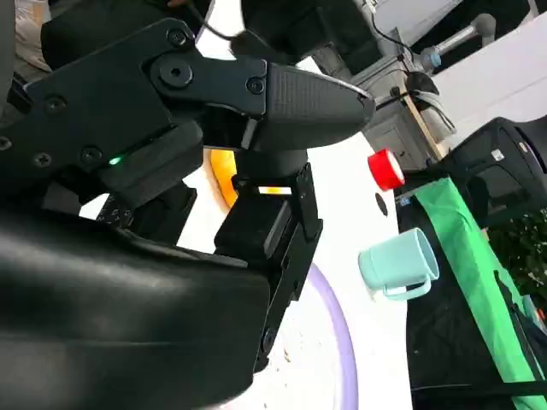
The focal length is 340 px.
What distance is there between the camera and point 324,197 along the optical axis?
430 mm

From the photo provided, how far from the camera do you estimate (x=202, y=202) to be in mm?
291

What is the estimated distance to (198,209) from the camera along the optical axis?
28.5cm
